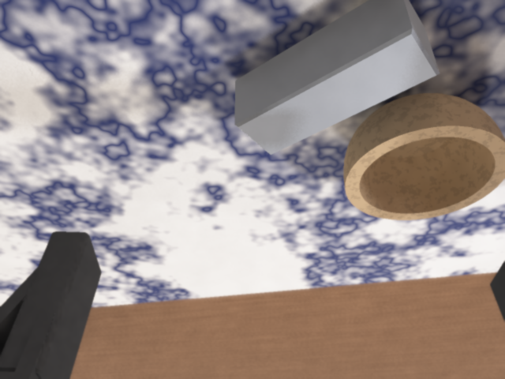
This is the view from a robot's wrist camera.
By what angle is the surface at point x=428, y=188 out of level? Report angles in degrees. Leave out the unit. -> 77
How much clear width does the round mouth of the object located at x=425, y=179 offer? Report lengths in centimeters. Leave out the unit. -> 4
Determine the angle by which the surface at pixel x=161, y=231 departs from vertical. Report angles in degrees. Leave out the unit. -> 90
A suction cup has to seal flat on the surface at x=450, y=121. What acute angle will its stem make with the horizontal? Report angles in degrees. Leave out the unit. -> 1
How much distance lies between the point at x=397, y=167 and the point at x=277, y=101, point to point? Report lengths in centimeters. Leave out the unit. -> 7
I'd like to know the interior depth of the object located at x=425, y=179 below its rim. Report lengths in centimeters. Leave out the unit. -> 2
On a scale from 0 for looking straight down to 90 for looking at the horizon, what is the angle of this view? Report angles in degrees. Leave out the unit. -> 55
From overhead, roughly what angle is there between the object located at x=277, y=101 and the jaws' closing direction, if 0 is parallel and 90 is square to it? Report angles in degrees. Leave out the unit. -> 39
